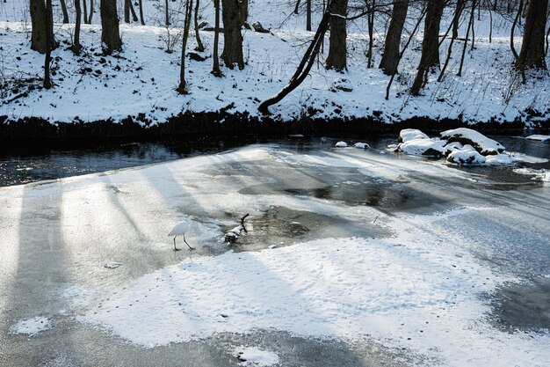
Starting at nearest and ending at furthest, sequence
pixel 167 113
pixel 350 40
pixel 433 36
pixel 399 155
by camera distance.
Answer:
pixel 399 155 → pixel 167 113 → pixel 433 36 → pixel 350 40

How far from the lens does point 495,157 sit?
13.4 meters

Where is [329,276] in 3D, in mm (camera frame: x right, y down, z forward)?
(624, 1075, 5520)

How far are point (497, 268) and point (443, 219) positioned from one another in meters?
1.96

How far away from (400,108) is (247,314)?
16.7 metres

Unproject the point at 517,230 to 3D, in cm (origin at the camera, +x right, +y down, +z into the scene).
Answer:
(378, 73, 748)

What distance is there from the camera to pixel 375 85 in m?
21.3

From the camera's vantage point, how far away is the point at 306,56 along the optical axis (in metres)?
15.8

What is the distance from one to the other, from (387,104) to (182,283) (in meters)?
16.4

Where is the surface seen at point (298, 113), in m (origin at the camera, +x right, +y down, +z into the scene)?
(0.92, -2.76, 18.80)

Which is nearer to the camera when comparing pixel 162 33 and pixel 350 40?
pixel 162 33

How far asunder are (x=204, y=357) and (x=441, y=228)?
466 centimetres

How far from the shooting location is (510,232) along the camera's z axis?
7.33 meters

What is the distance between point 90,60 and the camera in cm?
1888

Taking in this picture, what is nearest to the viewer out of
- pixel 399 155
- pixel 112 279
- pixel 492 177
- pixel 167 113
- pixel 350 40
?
pixel 112 279

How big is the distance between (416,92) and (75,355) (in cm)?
1916

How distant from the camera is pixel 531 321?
4.77 metres

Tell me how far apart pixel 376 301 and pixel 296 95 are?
1526cm

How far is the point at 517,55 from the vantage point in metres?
24.7

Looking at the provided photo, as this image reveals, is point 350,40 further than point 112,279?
Yes

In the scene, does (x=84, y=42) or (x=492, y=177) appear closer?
(x=492, y=177)

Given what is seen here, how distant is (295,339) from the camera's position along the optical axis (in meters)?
4.36

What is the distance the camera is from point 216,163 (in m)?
12.0
